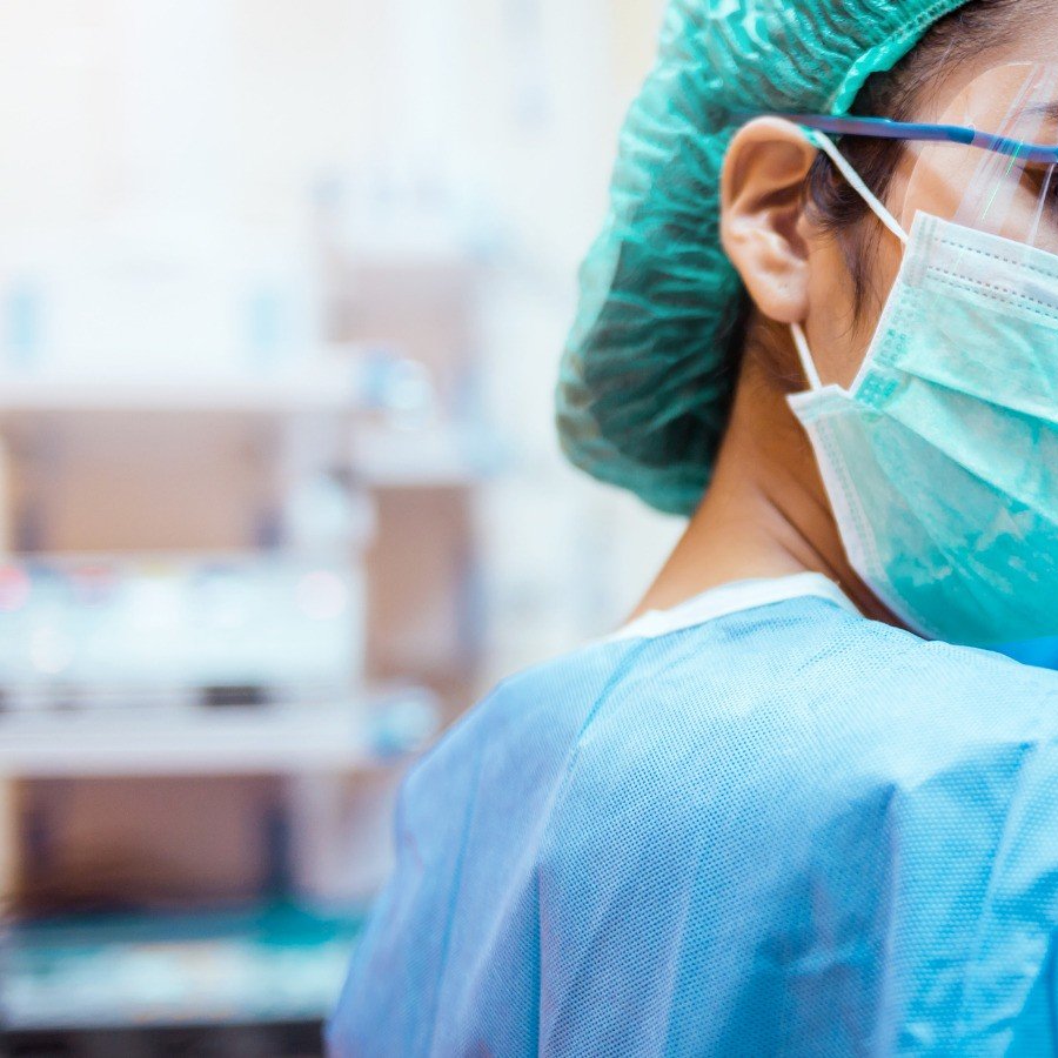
Going by depth from the camera, is the point at (696, 811) the nearer one relative to the mask ear loop at (874, 207)?

Yes

i need the depth for the surgical mask at (1025, 436)
(Unit: inches)

17.4 in

Camera distance of the point at (859, 827), in inches?

14.6 in

